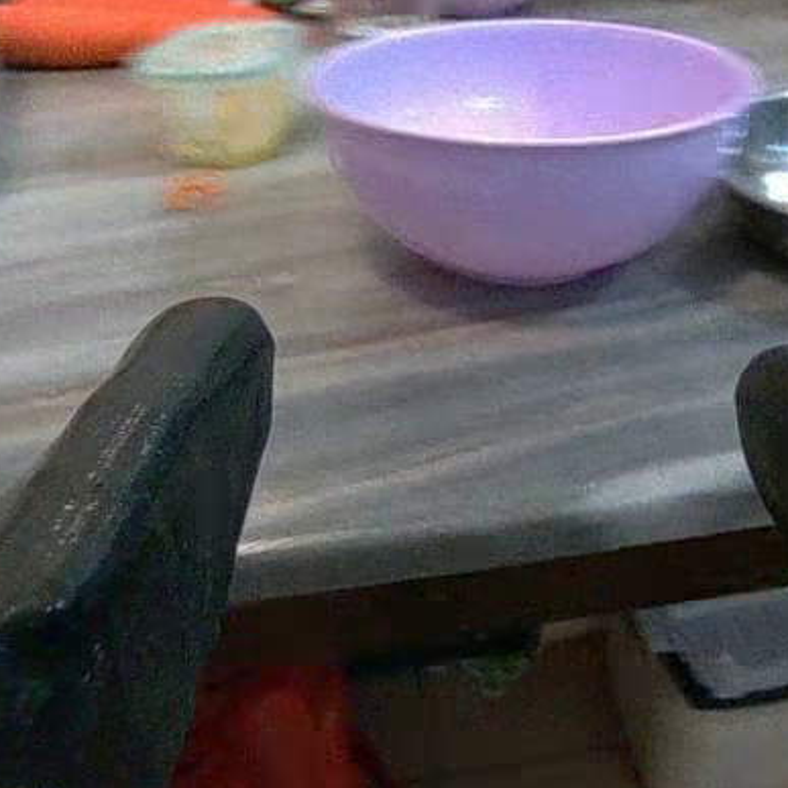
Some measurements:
How much is the width of the lilac bowl at (530, 153)?
115 mm.
distance camera the lilac bowl at (530, 153)
211 mm.
